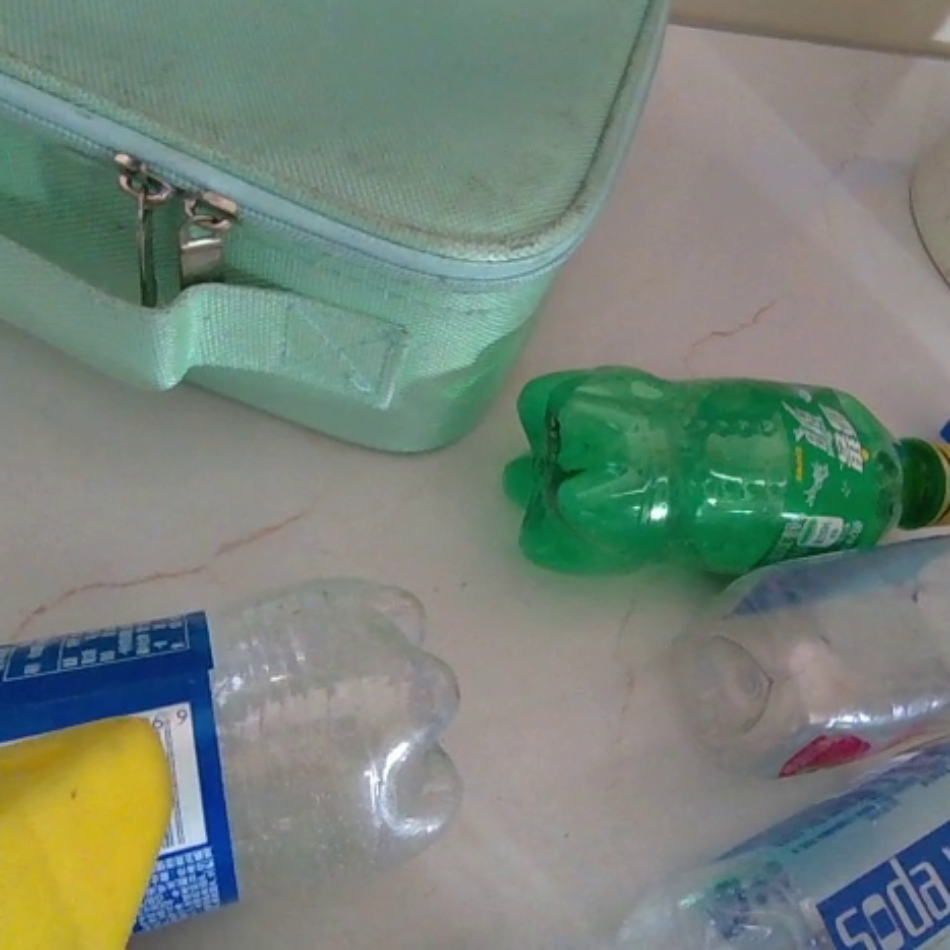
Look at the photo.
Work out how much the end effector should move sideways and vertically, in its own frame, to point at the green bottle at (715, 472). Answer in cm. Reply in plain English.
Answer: Aligning the claw with the green bottle at (715, 472) in the end effector's frame takes 4.2 centimetres to the right and 2.7 centimetres down.
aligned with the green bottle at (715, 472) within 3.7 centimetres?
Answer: no
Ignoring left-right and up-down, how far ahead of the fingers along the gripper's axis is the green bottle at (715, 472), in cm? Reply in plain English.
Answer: To be level with the green bottle at (715, 472), the gripper must still advance 12.9 centimetres.
